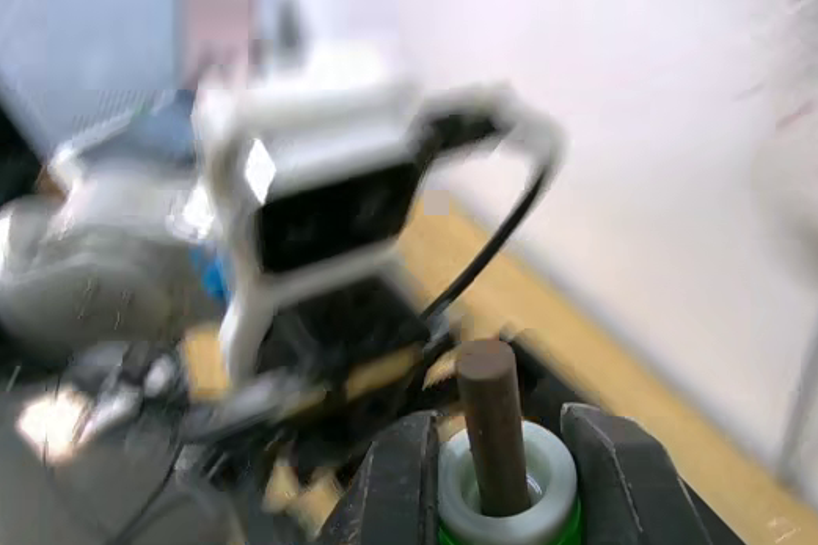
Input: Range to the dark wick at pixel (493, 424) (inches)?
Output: Looks like 3.2 in.
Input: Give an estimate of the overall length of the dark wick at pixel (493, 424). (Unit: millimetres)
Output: It's about 26 mm long.
